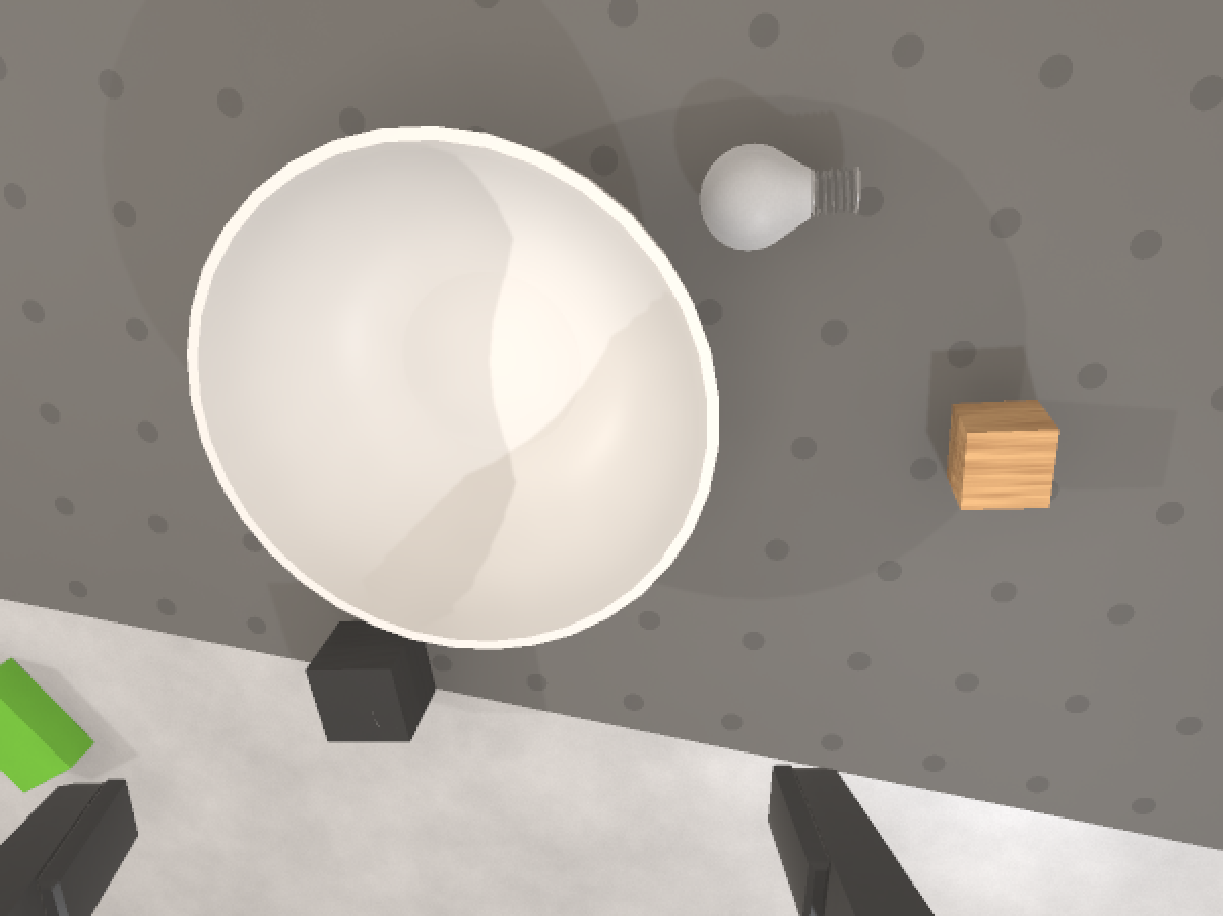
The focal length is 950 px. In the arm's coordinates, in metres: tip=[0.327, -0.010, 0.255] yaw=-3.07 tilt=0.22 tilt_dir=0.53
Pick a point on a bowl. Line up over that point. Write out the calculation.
Bowl: pixel (454, 386)
Going straight down, the gripper lands at: (647, 307)
Error right in the image ≈ -0.062 m
Error up in the image ≈ -0.032 m
Image right, in the arm's axes = (cos(yaw), sin(yaw)) = (cos(-3.07), sin(-3.07)) = (-0.997, -0.072)
Image up, in the arm's axes = (-sin(yaw), cos(yaw)) = (0.072, -0.997)
Move = error right · image right + error up · image up = -0.062 · (-0.997, -0.072) + (-0.032) · (0.072, -0.997) = (0.060, 0.036) m
New position = tip + move = (0.327, -0.010) + (0.060, 0.036) = (0.387, 0.026) m
Length of the move = √(0.060² + 0.036²) = 0.070 m
Lined up before the move (within 0.02 m)? 0.070 ≥ 0.02, so no
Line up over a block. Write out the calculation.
Block: pixel (370, 685)
Going straight down, the gripper lands at: (647, 307)
Error right in the image ≈ -0.091 m
Error up in the image ≈ -0.132 m
Image right, in the arm's axes = (cos(yaw), sin(yaw)) = (cos(-3.07), sin(-3.07)) = (-0.997, -0.072)
Image up, in the arm's axes = (-sin(yaw), cos(yaw)) = (0.072, -0.997)
Move = error right · image right + error up · image up = -0.091 · (-0.997, -0.072) + (-0.132) · (0.072, -0.997) = (0.081, 0.138) m
New position = tip + move = (0.327, -0.010) + (0.081, 0.138) = (0.408, 0.128) m
Length of the move = √(0.081² + 0.138²) = 0.160 m
Lined up before the move (within 0.02 m)? 0.160 ≥ 0.02, so no
